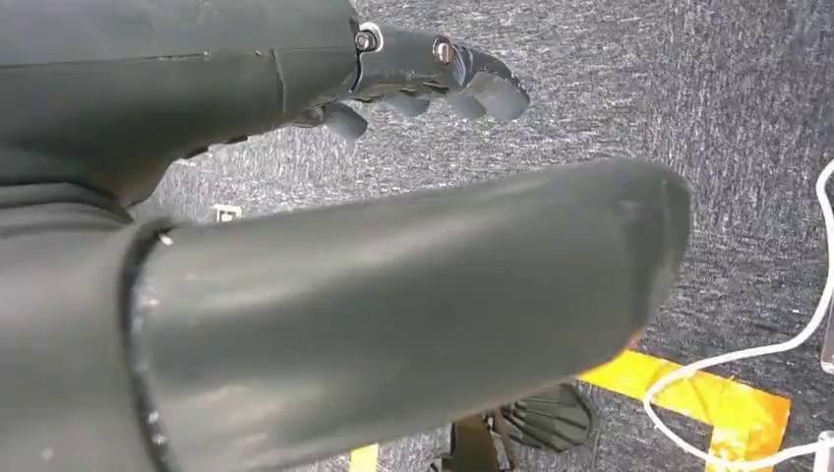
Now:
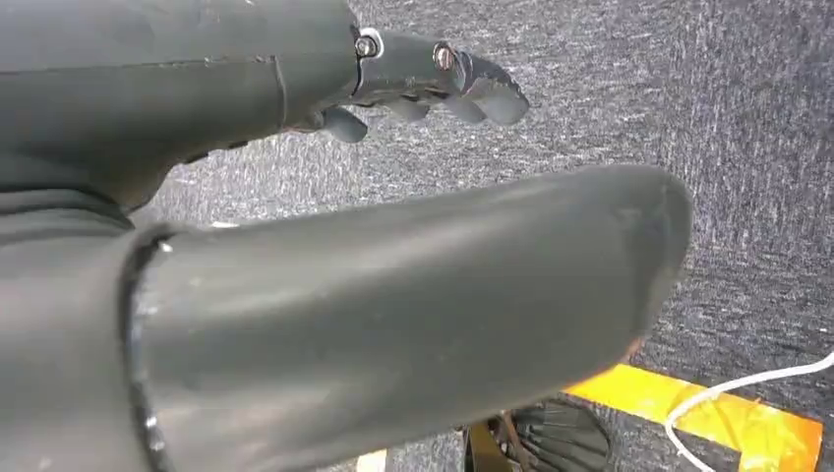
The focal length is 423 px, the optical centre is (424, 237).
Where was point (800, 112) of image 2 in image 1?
[782, 97]
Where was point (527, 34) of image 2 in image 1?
[519, 18]
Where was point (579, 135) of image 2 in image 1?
[568, 119]
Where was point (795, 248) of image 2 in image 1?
[772, 232]
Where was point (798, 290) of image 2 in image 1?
[773, 273]
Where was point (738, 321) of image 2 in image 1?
[715, 302]
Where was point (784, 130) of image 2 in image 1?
[767, 115]
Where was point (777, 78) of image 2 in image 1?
[762, 62]
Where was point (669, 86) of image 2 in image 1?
[656, 70]
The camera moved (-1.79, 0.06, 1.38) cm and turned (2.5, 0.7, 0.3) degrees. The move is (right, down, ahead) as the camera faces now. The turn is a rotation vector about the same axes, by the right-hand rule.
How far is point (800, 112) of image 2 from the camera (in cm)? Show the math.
Same point in image 1: (782, 97)
Lens distortion: small
With the camera's turn undone = (782, 97) rotated by (-2.5, -0.7, -0.3) degrees = (768, 117)
Parallax in x = 768 - 800 = -32 px
Pixels from centre = 768 - 424 = 344 px
Depth = (focal length * move right - pixels from centre * move ahead) / parallax = (423 * (-1.79) - 344 * 1.38) / (-32) = (-757.17 - 474.72) / (-32) = -1231.89 / (-32) = 38.5 cm
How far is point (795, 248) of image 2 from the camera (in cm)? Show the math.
Same point in image 1: (772, 232)
Lens distortion: small
With the camera's turn undone = (772, 232) rotated by (-2.5, -0.7, -0.3) degrees = (764, 249)
Parallax in x = 764 - 795 = -31 px
Pixels from centre = 764 - 424 = 340 px
Depth = (focal length * move right - pixels from centre * move ahead) / parallax = (423 * (-1.79) - 340 * 1.38) / (-31) = (-757.17 - 469.2) / (-31) = -1226.37 / (-31) = 39.6 cm
